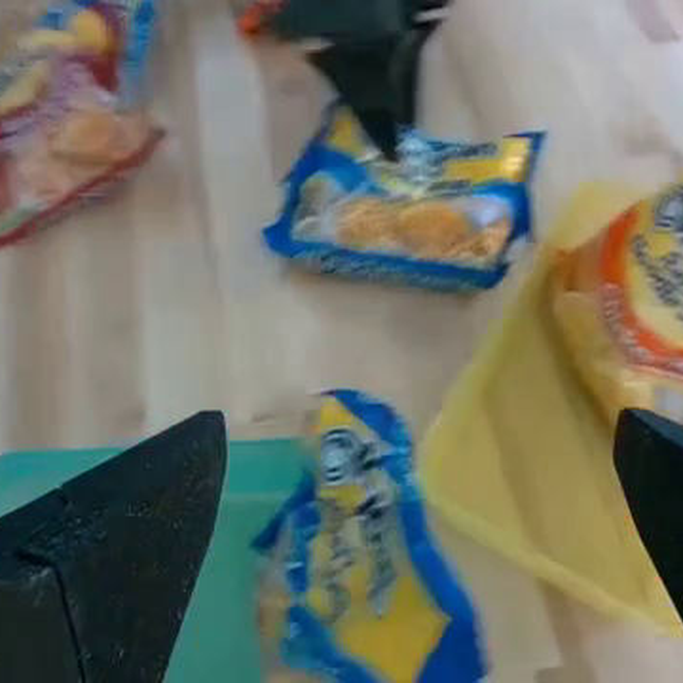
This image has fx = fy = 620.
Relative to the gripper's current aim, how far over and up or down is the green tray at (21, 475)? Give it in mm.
194 millimeters left, then 121 millimeters down
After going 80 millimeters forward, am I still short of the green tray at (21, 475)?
yep
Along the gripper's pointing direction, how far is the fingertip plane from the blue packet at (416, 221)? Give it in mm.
227 millimeters
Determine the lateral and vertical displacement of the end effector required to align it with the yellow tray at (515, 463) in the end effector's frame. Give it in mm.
59 millimeters right, then 112 millimeters down
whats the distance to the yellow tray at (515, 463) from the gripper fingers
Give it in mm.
215 millimeters
